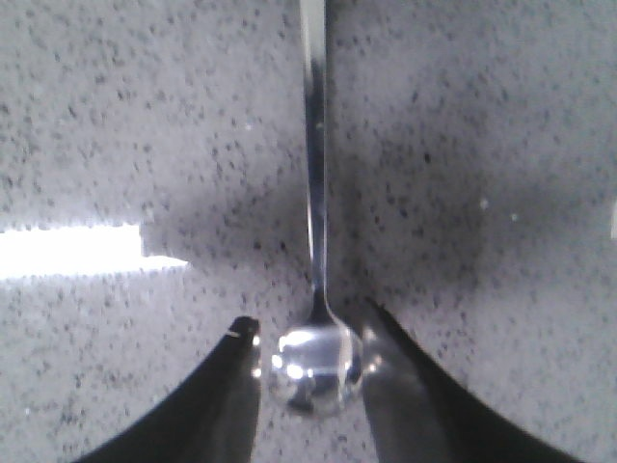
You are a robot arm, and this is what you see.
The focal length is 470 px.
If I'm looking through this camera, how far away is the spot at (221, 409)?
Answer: 7.5 cm.
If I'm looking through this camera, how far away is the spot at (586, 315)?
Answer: 18.3 cm.
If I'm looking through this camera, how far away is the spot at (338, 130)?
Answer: 16.2 cm.
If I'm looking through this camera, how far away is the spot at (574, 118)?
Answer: 16.8 cm.
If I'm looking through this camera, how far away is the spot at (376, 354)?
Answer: 9.9 cm.
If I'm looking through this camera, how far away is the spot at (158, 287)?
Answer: 16.7 cm.
